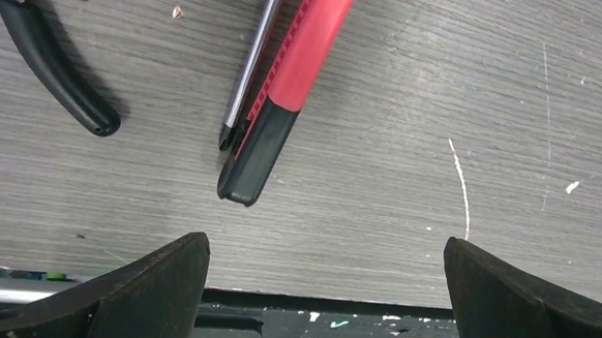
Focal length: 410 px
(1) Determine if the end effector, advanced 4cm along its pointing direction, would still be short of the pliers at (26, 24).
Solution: yes
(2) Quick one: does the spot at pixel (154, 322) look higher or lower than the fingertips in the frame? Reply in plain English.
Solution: In the frame, the spot at pixel (154, 322) appears lower than the fingertips.
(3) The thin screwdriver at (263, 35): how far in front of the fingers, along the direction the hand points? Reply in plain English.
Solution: Only counting the approach direction, the thin screwdriver at (263, 35) is forward of the fingertip plane by 70mm.
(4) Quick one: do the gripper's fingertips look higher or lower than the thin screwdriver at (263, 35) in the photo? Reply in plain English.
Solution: In the photo, the gripper's fingertips appear lower than the thin screwdriver at (263, 35).
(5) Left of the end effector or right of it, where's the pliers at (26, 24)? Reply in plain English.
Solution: The side of the gripper that the pliers at (26, 24) is on is the left.
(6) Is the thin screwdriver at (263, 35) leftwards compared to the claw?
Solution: yes
